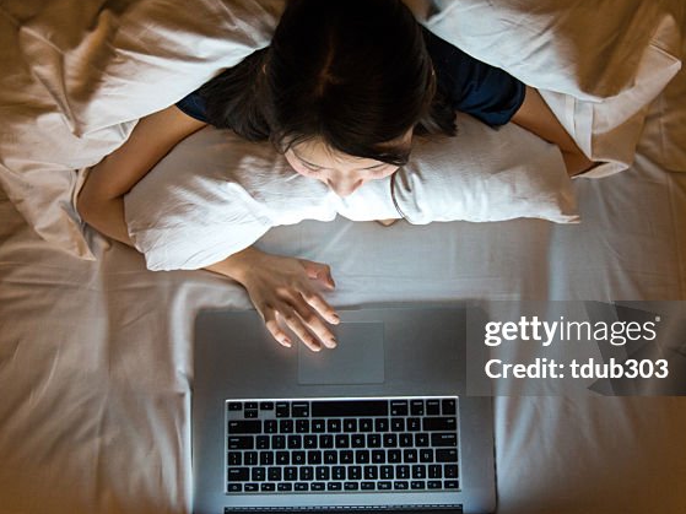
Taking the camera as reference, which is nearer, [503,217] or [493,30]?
[493,30]

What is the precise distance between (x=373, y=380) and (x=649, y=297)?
42 cm

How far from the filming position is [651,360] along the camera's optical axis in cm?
109

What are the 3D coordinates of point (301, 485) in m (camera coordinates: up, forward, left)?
(-0.31, 1.06, 0.06)

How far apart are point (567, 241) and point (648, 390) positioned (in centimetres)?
24

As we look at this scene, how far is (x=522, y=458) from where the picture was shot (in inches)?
42.1

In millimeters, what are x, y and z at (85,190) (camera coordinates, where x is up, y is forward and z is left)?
(98, 1099, 378)

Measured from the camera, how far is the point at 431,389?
42.5 inches

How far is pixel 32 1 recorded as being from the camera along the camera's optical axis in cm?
87

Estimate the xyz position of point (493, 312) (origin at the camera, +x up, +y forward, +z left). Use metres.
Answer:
(-0.08, 1.11, -0.22)

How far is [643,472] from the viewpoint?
1056mm

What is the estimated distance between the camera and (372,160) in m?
0.79

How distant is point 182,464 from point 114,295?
10.5 inches

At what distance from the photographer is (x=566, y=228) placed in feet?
3.67

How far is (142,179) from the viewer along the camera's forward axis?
1068mm

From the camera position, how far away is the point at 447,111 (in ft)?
3.11

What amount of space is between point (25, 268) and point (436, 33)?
706 millimetres

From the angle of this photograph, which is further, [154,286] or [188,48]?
[154,286]

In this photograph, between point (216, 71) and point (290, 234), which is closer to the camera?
point (216, 71)

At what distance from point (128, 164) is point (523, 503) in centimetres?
73

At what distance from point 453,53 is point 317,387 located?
1.65 ft
